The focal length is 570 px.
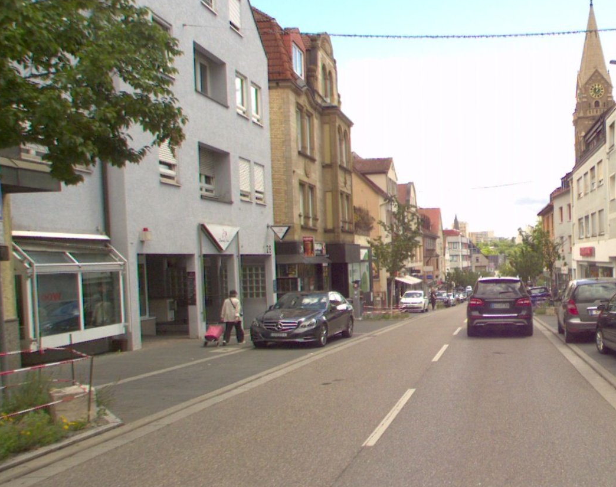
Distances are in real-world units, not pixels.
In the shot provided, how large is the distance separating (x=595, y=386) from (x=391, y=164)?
1804 inches

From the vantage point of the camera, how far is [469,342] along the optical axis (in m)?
14.1

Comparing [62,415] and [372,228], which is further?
[372,228]

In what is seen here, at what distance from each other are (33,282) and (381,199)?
3723 cm

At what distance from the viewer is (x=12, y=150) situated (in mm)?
7229

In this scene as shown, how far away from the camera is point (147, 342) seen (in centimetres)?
1780

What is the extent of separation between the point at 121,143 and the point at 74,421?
10.6 ft

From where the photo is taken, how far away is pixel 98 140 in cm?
786

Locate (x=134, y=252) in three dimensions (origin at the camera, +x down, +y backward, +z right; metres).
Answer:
(0.28, -16.22, -3.99)

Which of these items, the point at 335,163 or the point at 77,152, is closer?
the point at 77,152

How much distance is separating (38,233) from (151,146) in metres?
6.46

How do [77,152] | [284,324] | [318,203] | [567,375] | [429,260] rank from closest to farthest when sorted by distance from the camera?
[77,152] → [567,375] → [284,324] → [318,203] → [429,260]

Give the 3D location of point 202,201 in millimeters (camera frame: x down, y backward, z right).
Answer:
(-1232, -19486, -2913)

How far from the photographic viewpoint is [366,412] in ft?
23.1

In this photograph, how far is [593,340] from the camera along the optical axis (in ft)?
42.7

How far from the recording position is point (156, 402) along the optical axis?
29.7 ft

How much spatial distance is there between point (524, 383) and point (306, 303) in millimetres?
11297

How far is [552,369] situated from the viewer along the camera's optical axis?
30.3 feet

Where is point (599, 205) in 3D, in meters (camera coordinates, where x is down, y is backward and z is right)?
(-2.38, -30.66, 16.93)

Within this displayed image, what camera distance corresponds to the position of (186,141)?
28.7 feet

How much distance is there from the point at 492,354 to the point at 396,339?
5.62 m

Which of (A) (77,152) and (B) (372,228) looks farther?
(B) (372,228)

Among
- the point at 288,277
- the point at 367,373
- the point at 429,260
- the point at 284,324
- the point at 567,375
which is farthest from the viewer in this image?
the point at 429,260
